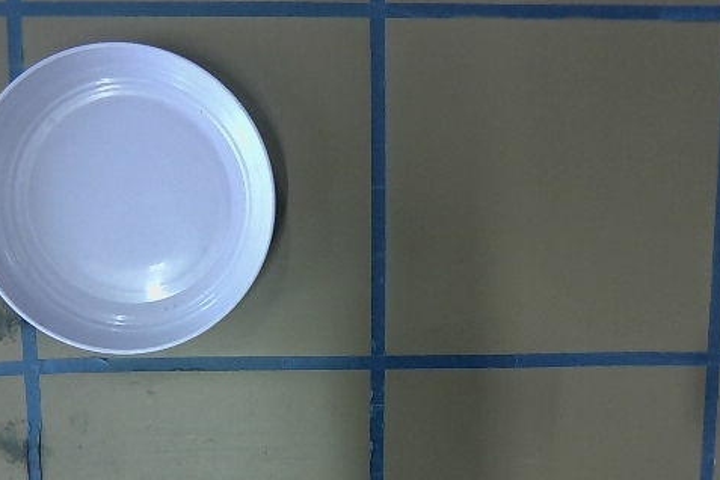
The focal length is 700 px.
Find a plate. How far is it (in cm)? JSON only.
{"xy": [121, 177], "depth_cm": 47.0}
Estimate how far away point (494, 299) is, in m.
0.49
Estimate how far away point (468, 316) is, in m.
0.49
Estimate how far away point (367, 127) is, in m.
0.47
